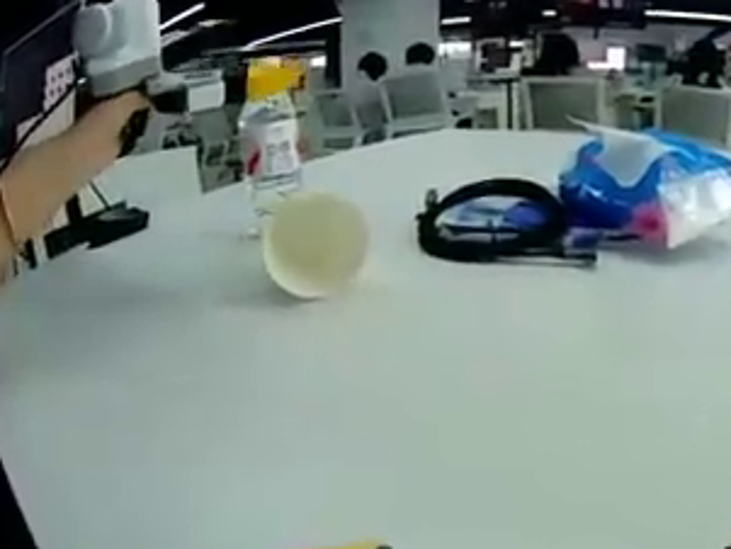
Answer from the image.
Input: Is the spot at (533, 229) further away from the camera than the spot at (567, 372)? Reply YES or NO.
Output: YES
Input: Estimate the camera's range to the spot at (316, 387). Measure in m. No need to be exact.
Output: 0.26 m
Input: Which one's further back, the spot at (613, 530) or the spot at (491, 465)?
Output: the spot at (491, 465)
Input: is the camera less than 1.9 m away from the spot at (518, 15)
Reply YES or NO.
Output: NO
